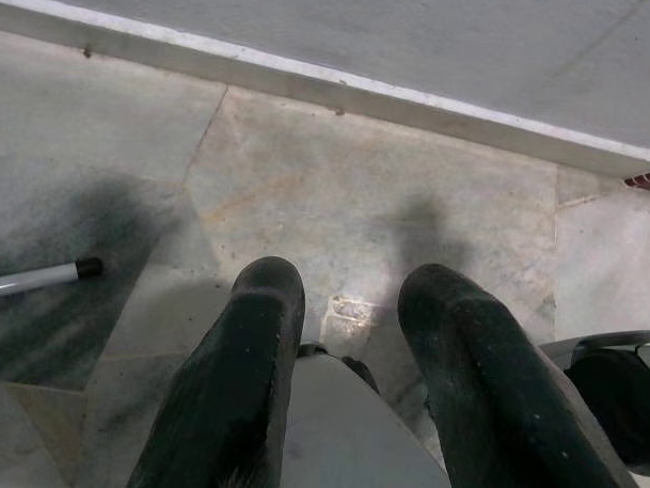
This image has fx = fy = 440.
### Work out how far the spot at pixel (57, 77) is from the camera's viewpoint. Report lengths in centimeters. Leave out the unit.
65.9

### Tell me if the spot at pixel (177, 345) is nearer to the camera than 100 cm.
Yes.

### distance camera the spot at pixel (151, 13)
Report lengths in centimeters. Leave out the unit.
56.1

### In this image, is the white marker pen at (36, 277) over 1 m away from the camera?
No.

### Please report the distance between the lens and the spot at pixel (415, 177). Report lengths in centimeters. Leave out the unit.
71.3

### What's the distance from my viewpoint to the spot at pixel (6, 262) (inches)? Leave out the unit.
25.1

